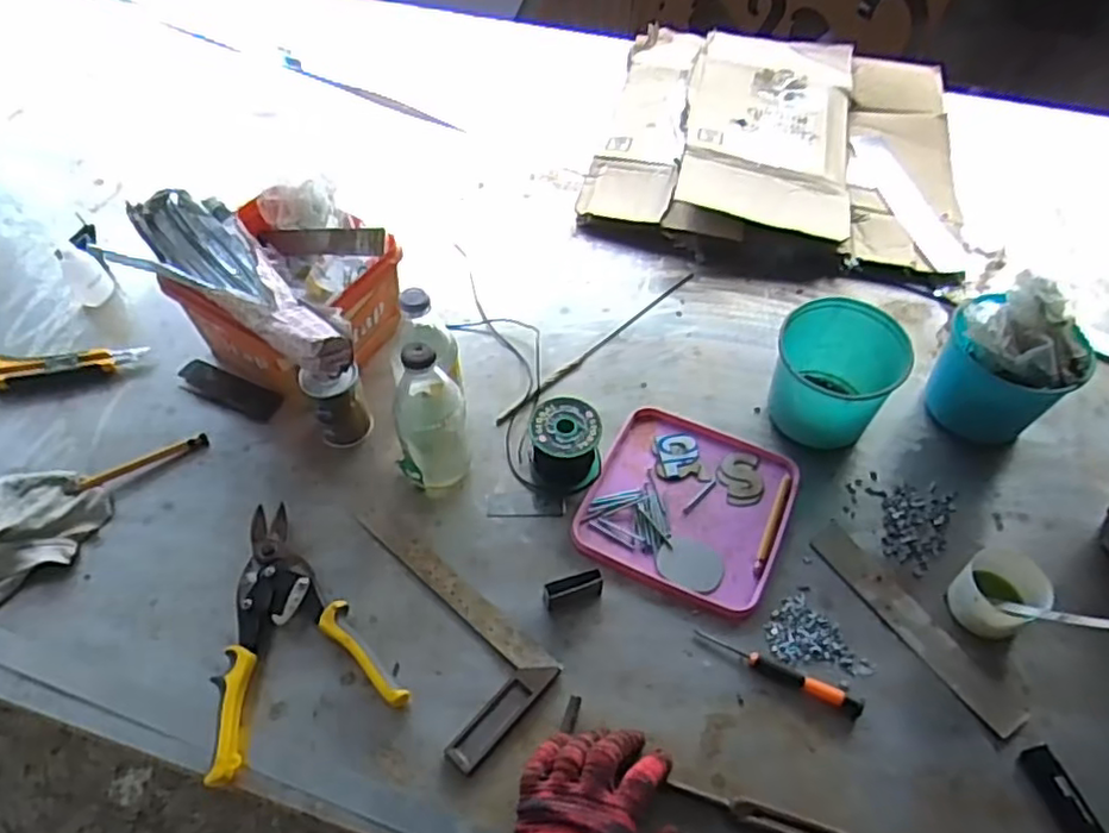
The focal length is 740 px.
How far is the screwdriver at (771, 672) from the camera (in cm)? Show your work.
Opposite edges: (696, 630), (863, 711)
Actual size across the view ~ 15.9 cm
Size in the image = sqrt((863 - 696)**2 + (711 - 630)**2) = 186 px
Distance = focal length * actual size / size in the image = 740 * 15.9 / 186 = 63.3 cm
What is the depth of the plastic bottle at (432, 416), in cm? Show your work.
Opposite edges: (423, 342), (433, 490)
Actual size across the view ~ 13.8 cm
Size in the image = sqrt((433 - 423)**2 + (490 - 342)**2) = 148 px
Distance = focal length * actual size / size in the image = 740 * 13.8 / 148 = 69.0 cm
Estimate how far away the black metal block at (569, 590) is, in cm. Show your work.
Opposite edges: (543, 598), (603, 580)
Actual size across the view ~ 5.7 cm
Size in the image = sqrt((603 - 543)**2 + (598 - 580)**2) = 63 px
Distance = focal length * actual size / size in the image = 740 * 5.7 / 63 = 67.0 cm
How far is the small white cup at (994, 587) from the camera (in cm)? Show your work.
Opposite edges: (957, 622), (1037, 565)
Actual size across the view ~ 8.8 cm
Size in the image = sqrt((1037 - 957)**2 + (622 - 565)**2) = 98 px
Distance = focal length * actual size / size in the image = 740 * 8.8 / 98 = 66.4 cm
